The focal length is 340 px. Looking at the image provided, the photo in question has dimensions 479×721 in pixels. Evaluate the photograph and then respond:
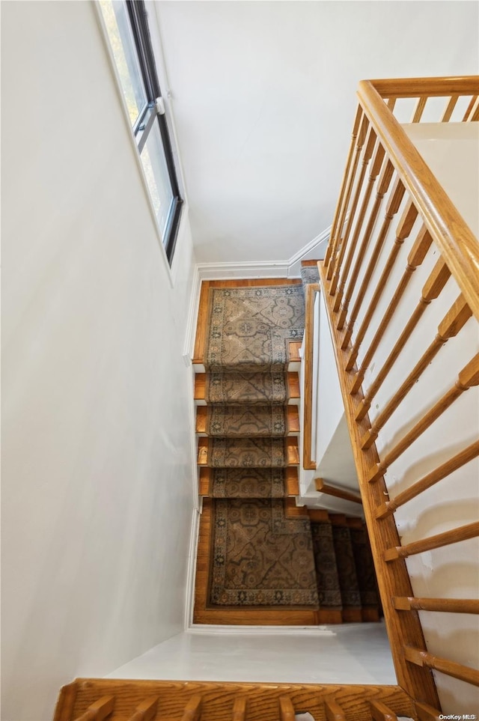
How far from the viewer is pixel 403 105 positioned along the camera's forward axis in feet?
7.47

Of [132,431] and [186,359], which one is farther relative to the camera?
[186,359]

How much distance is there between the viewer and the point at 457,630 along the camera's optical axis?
83 centimetres

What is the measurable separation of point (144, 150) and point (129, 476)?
178 centimetres

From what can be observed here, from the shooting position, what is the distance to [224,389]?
2848mm

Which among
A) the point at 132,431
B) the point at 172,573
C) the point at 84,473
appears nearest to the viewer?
the point at 84,473

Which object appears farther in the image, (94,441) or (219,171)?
(219,171)

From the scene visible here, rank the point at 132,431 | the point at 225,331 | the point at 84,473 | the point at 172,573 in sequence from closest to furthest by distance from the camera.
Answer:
1. the point at 84,473
2. the point at 132,431
3. the point at 172,573
4. the point at 225,331

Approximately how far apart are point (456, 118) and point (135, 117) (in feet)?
6.53

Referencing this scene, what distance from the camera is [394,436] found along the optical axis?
44.4 inches

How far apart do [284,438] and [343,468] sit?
0.82 m

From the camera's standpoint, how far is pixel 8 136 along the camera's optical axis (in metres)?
0.67

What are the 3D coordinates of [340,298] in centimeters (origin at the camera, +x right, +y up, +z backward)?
(48, 29, -158)

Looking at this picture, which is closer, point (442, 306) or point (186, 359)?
point (442, 306)

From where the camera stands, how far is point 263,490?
2.82 m

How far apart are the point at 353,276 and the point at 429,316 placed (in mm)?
433

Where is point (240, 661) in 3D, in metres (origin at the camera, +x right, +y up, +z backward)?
(0.00, -1.20, -1.35)

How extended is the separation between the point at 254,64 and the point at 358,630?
387cm

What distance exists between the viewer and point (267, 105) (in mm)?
2279

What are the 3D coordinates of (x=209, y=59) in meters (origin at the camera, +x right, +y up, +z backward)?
(-0.18, 1.84, -2.05)

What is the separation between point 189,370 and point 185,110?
1.83 meters

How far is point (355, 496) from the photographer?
2.54 metres

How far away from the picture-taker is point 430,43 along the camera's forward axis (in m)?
1.99
